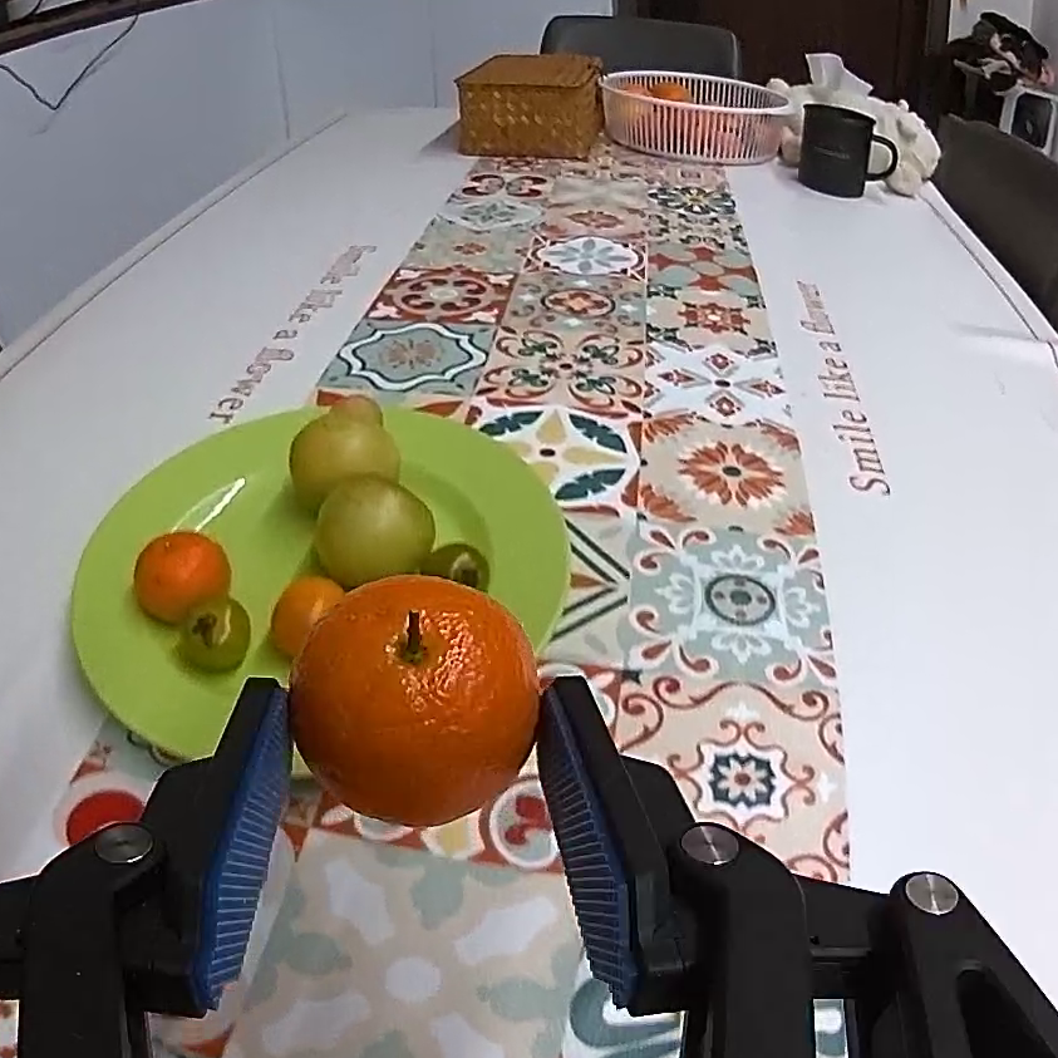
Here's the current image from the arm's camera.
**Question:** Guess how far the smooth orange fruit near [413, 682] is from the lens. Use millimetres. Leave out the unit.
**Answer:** 112

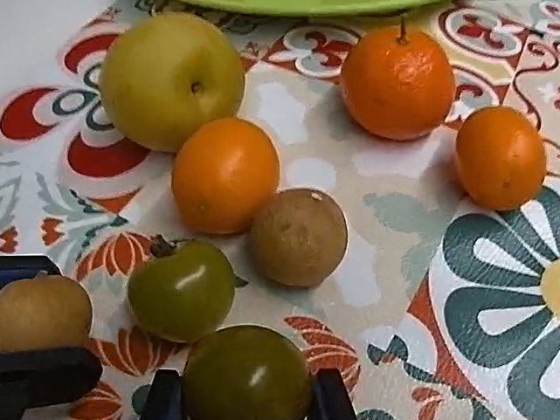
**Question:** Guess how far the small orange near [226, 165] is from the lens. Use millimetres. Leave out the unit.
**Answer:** 154

